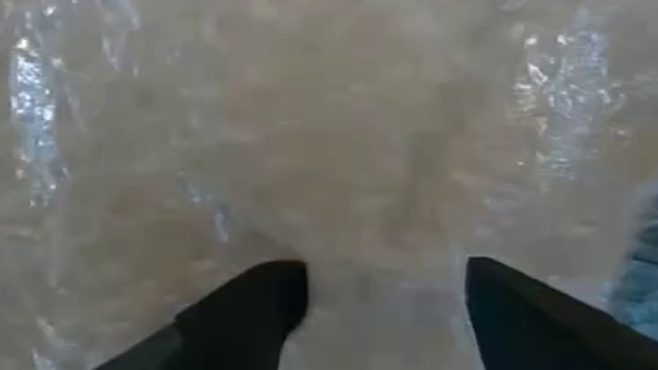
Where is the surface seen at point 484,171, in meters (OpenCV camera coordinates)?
(0.035, -0.003, 0.113)

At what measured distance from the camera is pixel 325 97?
0.104 metres

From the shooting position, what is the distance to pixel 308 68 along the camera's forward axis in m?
0.102

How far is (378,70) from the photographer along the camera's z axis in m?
0.105

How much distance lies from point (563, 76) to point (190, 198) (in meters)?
0.089

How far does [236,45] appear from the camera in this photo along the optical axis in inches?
3.86

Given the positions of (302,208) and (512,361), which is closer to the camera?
(512,361)

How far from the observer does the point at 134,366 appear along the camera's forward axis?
0.060m

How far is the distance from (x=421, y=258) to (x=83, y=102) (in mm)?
79

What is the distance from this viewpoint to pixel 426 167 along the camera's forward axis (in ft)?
0.357

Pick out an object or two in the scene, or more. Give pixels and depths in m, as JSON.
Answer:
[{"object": "bubble wrap", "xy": [327, 111], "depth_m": 0.105}]

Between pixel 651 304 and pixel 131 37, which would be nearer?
pixel 131 37

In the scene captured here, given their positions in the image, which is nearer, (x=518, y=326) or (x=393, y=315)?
(x=518, y=326)

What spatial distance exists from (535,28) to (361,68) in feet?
0.138

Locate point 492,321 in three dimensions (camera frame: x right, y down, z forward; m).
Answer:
(0.030, 0.025, 0.092)

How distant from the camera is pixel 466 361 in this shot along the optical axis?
4.71 inches

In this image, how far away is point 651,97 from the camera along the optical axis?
0.121 metres
